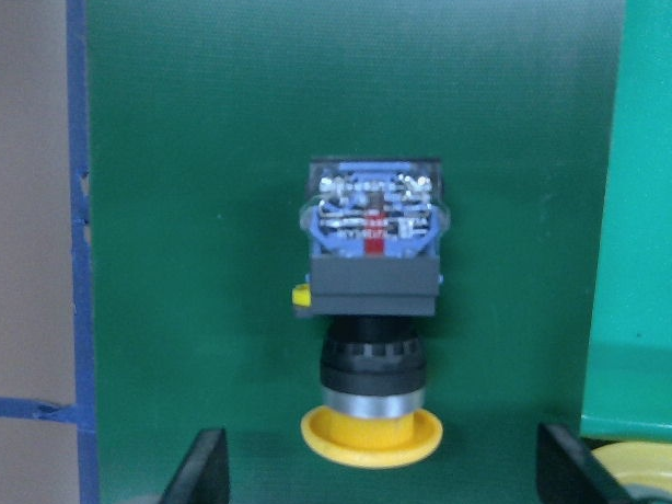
estimated depth of the yellow-capped button located at (373, 352) (cm): 12.7
nearer to lens (point (152, 123) / point (670, 238)): point (152, 123)
sensor-to-point (601, 135) distance (cm): 14.1
point (541, 168) depth (cm): 14.3
estimated depth of point (655, 403) (cm): 21.0
depth at point (160, 353) (cm): 15.5
point (354, 70) depth estimate (cm): 14.1
